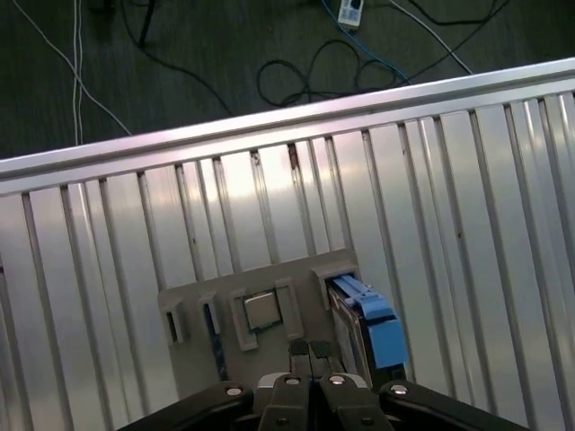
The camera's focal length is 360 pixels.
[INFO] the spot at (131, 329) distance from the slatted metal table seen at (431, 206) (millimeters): 343
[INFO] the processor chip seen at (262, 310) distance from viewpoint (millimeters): 354
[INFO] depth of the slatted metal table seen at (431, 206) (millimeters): 381
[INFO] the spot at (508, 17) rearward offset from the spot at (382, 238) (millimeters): 879
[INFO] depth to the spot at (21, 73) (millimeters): 1188
